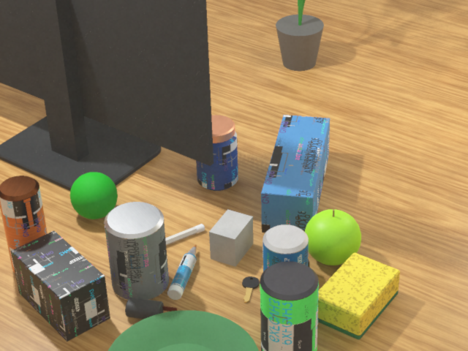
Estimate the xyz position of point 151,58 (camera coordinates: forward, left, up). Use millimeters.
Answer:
(1365, 111, 159)

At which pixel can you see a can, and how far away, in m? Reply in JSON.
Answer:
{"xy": [137, 251], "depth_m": 1.238}

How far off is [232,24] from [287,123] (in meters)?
0.482

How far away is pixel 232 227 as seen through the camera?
4.383ft

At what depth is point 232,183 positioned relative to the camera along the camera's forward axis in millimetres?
1481

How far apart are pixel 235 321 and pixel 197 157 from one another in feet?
0.859

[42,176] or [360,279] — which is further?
[42,176]

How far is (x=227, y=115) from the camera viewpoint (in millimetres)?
1658

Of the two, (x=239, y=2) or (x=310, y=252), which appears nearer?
(x=310, y=252)

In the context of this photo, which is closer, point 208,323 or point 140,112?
point 208,323

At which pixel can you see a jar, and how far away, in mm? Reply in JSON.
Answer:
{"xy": [222, 156], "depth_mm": 1445}

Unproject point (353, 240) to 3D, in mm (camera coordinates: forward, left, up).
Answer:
(1304, -154, -84)

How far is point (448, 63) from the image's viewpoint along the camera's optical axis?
178.2 centimetres

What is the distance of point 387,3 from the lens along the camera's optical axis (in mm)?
1987

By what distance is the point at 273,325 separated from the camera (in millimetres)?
1140

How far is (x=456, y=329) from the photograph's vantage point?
4.050 feet

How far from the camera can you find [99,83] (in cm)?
145.9

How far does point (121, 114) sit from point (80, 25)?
13.9 centimetres

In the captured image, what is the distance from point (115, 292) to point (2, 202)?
0.183m
